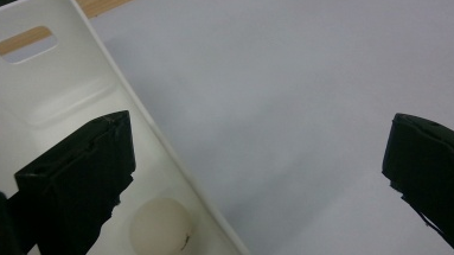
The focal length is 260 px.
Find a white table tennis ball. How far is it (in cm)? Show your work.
Position in the image: (161, 224)
Opposite edges: (130, 226), (191, 226)
Size in pixels = 191 - 130 = 61 px
Actual size ≈ 4.5 cm
Depth = focal length * actual size / size in pixels = 260 * 4.5 / 61 = 19.2 cm
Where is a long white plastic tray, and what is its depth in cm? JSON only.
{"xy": [52, 89], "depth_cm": 23.7}
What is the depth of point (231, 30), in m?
0.296
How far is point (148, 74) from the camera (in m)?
0.264
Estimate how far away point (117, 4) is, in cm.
32.9
